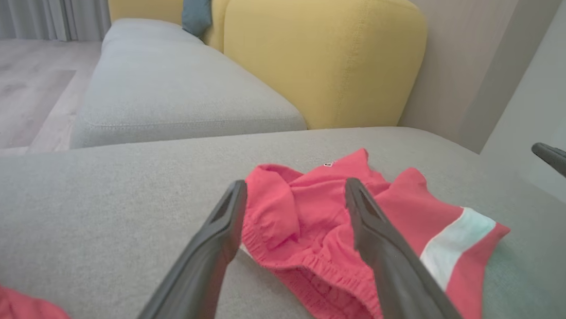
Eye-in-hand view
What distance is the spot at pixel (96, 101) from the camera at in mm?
572 mm
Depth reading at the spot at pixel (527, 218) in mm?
355 mm
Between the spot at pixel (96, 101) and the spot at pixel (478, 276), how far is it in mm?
745 mm
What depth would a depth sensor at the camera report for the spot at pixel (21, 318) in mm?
140 mm
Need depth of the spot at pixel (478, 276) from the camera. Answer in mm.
243 mm
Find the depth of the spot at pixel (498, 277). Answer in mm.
252 mm
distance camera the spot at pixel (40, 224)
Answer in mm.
229 mm
